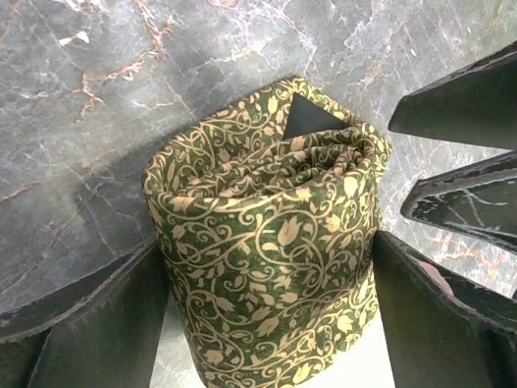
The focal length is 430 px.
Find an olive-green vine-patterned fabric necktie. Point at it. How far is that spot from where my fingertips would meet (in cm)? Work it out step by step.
Where the fingertips would meet: pixel (270, 242), depth: about 14.9 cm
Olive-green vine-patterned fabric necktie: pixel (265, 206), depth: about 10.6 cm
Forward = object depth - fingertip depth = 10.6 - 14.9 = -4.3 cm
Right of the fingertips: about -0.1 cm
Down from the fingertips: about -1.4 cm
Total distance = sqrt(forward^2 + right^2 + down^2) = sqrt((-4.3)^2 + (-0.1)^2 + (-1.4)^2) = 4.5 cm
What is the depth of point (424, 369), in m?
0.097
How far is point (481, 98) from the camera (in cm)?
14.1
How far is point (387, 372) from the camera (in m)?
0.243
